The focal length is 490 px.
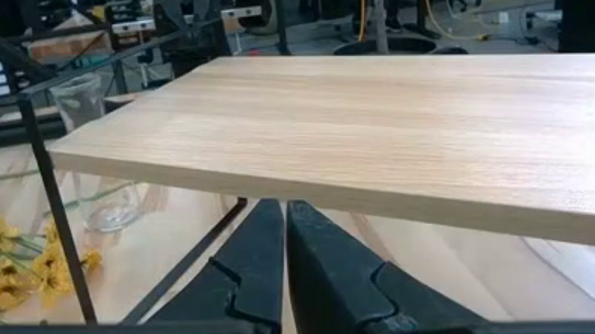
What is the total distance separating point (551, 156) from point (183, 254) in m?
0.295

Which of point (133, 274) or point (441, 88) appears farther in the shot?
point (133, 274)

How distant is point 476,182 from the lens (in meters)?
0.190

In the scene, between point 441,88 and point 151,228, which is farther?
point 151,228

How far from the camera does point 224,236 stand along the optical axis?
42.8 cm

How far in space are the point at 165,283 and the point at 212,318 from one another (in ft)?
1.111

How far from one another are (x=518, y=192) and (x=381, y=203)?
0.153 feet

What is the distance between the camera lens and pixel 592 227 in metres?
0.166

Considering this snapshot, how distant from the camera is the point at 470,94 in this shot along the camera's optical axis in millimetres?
274

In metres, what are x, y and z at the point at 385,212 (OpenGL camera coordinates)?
(0.033, -0.017, -0.192)

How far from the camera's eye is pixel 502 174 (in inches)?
7.60

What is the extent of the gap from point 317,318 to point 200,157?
16.4cm

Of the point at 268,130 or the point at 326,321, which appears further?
the point at 268,130

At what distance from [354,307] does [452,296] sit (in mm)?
308

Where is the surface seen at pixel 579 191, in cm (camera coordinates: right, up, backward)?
(9.5, -0.8, -17.8)

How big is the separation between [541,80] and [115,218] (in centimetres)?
38.0

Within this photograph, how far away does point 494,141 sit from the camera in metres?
0.219

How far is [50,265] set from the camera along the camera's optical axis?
375 millimetres

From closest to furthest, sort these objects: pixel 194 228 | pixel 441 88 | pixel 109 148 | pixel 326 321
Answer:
1. pixel 326 321
2. pixel 109 148
3. pixel 441 88
4. pixel 194 228

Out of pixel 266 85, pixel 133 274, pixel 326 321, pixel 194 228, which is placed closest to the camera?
pixel 326 321

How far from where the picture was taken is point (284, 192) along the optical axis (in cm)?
20.7

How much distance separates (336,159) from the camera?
218 mm

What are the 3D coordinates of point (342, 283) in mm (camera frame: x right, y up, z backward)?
(6, -16, -70)
